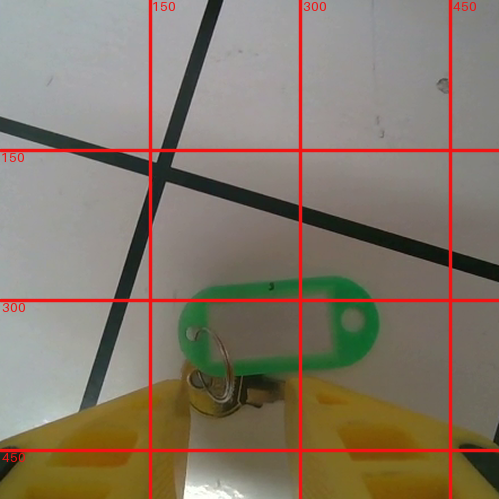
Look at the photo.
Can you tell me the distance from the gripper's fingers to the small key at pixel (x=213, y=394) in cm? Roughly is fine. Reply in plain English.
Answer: 2 cm away.
